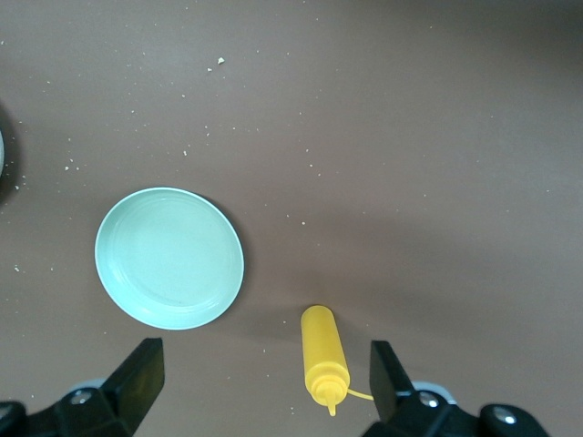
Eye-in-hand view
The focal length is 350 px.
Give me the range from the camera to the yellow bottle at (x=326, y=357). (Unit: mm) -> 379 mm.
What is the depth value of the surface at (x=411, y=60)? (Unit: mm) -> 424 mm.
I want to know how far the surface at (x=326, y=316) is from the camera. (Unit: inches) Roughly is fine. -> 19 in.
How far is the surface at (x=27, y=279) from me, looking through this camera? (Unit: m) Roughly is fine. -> 0.50 m.
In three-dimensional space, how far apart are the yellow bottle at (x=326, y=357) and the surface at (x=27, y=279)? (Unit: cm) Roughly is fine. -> 44 cm.
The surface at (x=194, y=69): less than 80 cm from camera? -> Yep.
